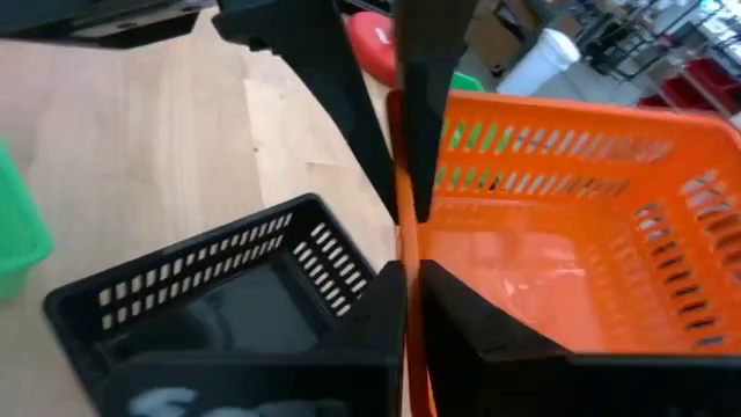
in-plane offset from the tool axis to the black basket at (229, 317) ... 9.8 centimetres left, 8.6 centimetres down
fingertip-to-orange basket at (582, 226) lateral offset ... 9.5 centimetres right
side shift to align with the green basket at (24, 235) ... 15.2 centimetres left
forward distance from the jaw tips along the tool axis to the green basket at (24, 235) ... 4.2 centimetres
